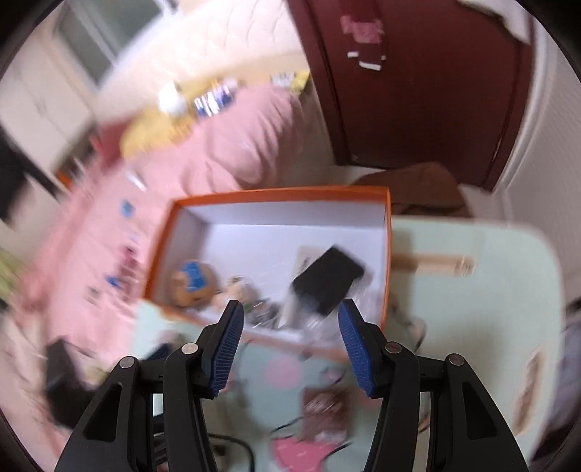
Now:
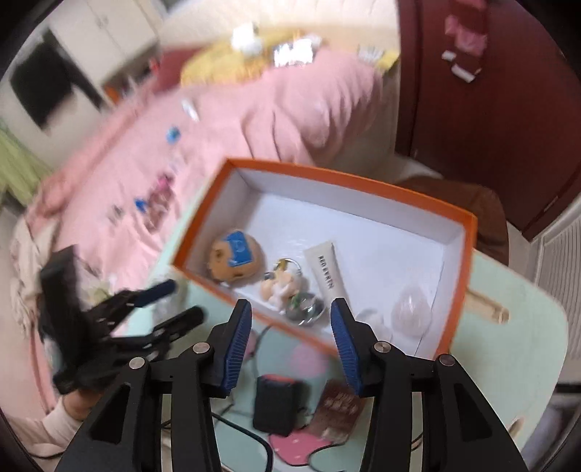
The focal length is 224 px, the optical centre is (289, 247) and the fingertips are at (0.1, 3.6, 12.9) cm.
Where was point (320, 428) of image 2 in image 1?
[312, 432]
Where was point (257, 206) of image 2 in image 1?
[209, 237]
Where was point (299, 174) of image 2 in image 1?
[236, 200]
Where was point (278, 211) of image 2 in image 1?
[227, 237]
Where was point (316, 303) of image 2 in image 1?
[272, 307]
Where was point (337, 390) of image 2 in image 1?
[316, 392]
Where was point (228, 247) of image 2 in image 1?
[186, 276]
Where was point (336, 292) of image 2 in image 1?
[289, 294]
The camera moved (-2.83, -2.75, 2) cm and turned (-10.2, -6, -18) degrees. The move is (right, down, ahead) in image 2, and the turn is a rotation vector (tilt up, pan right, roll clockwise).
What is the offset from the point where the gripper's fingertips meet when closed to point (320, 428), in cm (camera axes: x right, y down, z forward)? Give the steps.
Match in image 1: (312, 432)
Lens distortion: too large to triangulate
Depth: about 14.1 cm
Right of the camera: about 2.6 cm
Down from the camera: about 15.2 cm
From the fingertips = (right, down, depth) - fingertips = (2.6, 15.2, 14.1) - (0.1, 3.6, 12.9) = (2.5, 11.6, 1.2) cm
Is that point where the fingertips would close? no
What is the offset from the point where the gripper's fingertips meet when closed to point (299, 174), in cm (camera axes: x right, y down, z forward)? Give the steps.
Match in image 1: (236, 200)
Lens distortion: too large to triangulate
Depth: about 18.6 cm
Right of the camera: about 0.9 cm
Down from the camera: about -6.3 cm
From the fingertips = (right, down, depth) - fingertips = (0.9, -6.3, 18.6) - (0.1, 3.6, 12.9) = (0.8, -9.9, 5.7) cm
Is that point where the fingertips would close? no
